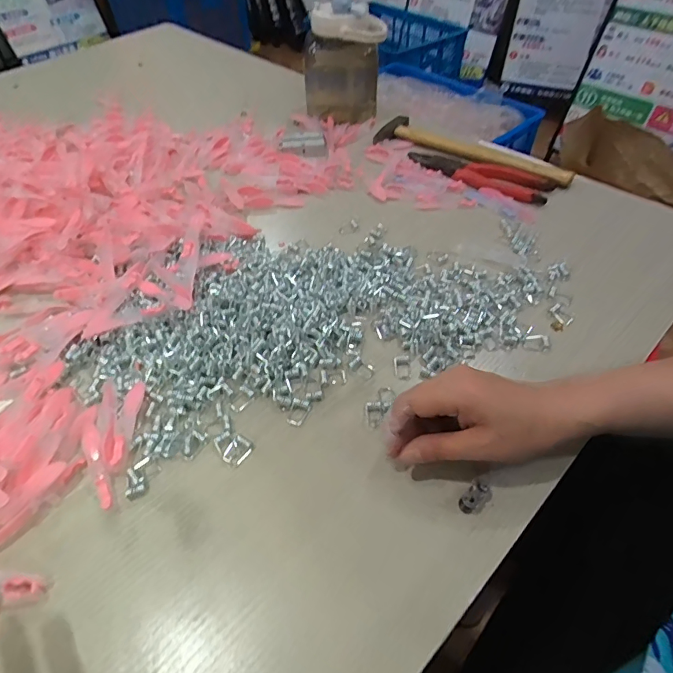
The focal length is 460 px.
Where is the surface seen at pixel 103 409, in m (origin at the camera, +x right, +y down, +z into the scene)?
(-0.192, 0.060, 0.380)

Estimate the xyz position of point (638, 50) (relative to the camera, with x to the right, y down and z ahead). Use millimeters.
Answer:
(1057, -1000, 1615)

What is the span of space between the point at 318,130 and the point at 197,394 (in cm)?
47.1

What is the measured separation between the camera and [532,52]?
2.074m

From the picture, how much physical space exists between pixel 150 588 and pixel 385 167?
1.728 ft

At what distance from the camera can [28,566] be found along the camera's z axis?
31.4 cm

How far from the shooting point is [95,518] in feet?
1.097

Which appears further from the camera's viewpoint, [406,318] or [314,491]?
[406,318]

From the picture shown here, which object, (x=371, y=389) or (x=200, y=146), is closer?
(x=371, y=389)

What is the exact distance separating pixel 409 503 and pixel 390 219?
336 mm

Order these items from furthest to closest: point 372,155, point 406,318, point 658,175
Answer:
point 658,175, point 372,155, point 406,318

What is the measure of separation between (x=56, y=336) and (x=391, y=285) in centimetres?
32.2

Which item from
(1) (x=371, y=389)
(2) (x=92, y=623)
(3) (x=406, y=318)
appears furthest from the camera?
(3) (x=406, y=318)

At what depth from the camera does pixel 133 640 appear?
28.5cm

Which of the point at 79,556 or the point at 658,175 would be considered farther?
the point at 658,175

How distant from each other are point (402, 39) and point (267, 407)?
8.600ft

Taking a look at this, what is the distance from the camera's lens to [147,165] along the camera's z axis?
61.6cm

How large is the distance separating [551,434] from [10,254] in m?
0.551

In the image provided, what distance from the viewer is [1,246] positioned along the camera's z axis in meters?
0.498

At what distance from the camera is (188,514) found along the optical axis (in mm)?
335

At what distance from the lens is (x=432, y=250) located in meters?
0.504

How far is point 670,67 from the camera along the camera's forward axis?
5.187 feet

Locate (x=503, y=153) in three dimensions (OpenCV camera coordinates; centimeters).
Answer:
(22.3, -24.3, 61.4)
